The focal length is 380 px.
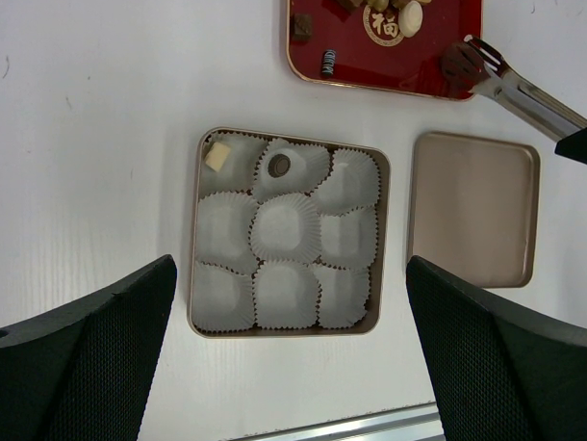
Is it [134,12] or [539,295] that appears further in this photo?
[539,295]

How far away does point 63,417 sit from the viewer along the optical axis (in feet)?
0.255

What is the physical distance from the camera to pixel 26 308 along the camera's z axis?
0.333 meters

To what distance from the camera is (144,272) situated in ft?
0.415

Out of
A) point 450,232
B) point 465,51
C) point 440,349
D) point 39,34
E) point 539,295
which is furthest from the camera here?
point 539,295

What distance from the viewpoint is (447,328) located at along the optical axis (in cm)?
11.1

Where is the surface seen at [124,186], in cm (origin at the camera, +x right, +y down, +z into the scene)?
(-15.6, -3.2, 35.1)

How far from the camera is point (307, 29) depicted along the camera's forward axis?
0.384 meters

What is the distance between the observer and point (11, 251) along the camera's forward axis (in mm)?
328

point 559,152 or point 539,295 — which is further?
point 539,295

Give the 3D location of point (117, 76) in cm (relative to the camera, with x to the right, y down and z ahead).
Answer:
(-16.1, -13.2, 34.6)

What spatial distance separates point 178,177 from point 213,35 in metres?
0.143

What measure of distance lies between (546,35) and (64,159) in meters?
0.587

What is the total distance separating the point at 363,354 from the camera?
427 millimetres

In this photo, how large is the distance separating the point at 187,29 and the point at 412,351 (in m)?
0.426

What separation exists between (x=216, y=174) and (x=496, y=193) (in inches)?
13.67

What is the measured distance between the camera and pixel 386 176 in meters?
0.373
